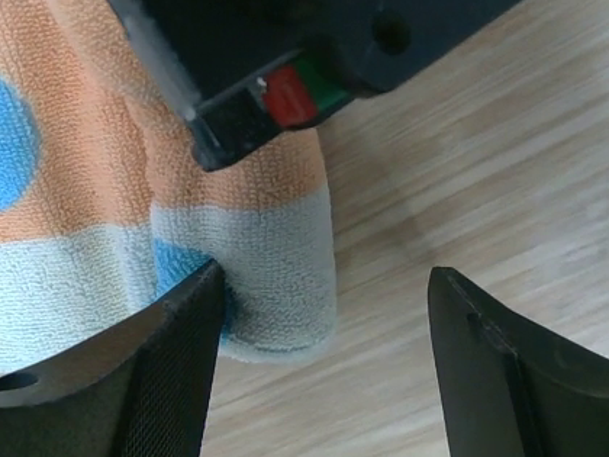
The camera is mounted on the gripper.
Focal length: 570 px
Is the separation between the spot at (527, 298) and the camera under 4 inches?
no
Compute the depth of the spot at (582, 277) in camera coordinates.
5.8 inches or so.
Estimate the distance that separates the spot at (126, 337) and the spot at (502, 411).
roughly 2.5 inches
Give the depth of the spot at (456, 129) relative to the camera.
5.7 inches.
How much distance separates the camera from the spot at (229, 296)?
5.9 inches, roughly.
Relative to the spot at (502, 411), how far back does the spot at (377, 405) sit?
Roughly 3.5 inches.
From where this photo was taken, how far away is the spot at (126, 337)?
It's roughly 3.9 inches from the lens.
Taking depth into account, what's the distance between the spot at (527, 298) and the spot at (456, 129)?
That's roughly 2.0 inches.
